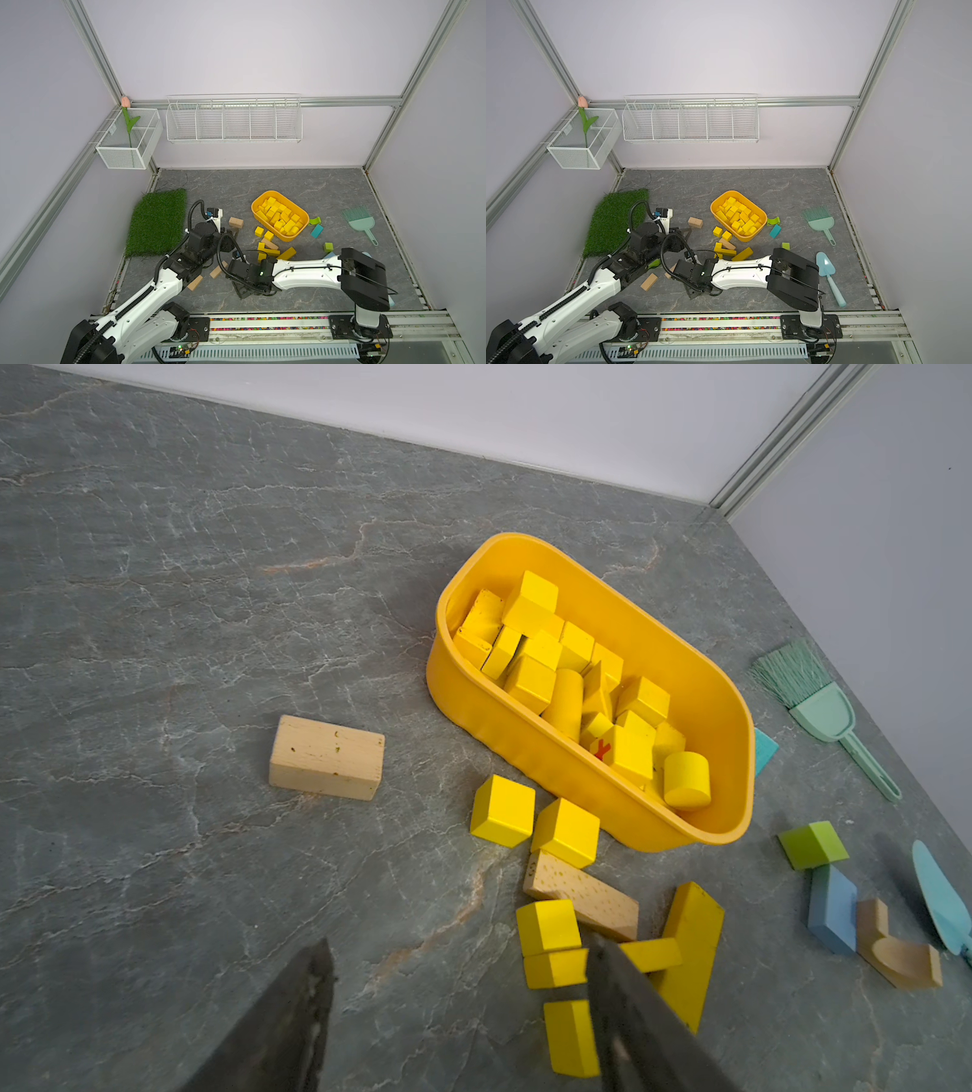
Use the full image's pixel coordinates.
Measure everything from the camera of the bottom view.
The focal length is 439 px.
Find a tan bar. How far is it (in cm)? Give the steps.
Location: (578, 896)
Opposite edges: (528, 867), (638, 927)
Span in pixels = √((638 − 528)² + (927 − 867)²) = 125 px
Real span ≈ 7.9 cm
Distance from the camera = focal length × real span ÷ span in pixels = 439 × 7.9 ÷ 125 = 27.7 cm
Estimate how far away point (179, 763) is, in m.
0.243
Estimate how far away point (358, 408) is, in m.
0.459
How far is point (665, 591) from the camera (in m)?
0.522
